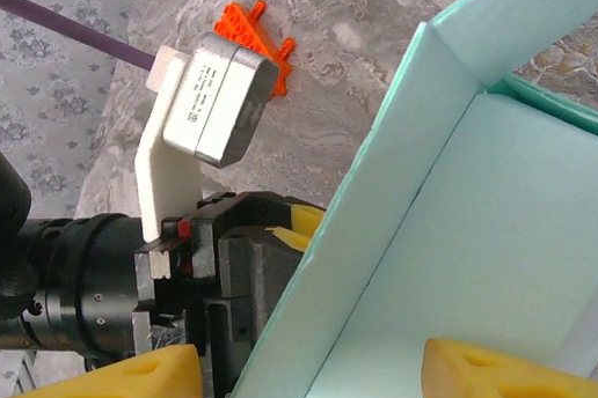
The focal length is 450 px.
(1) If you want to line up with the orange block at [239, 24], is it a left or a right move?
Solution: left
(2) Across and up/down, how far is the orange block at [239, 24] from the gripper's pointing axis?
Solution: left by 2.1 in; up by 1.6 in
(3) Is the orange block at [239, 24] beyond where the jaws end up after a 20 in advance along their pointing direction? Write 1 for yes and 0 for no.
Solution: 0
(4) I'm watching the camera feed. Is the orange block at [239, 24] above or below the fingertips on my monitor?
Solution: above
